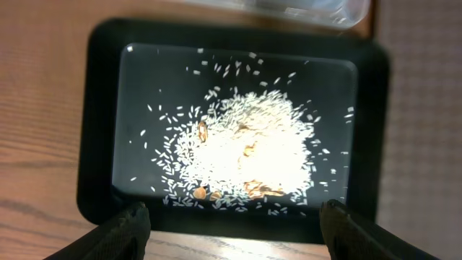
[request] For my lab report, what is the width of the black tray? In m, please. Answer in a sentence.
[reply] The width across the black tray works out to 0.272m.
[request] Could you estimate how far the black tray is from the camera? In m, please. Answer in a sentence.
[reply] The z-distance from the camera to the black tray is 0.243m.
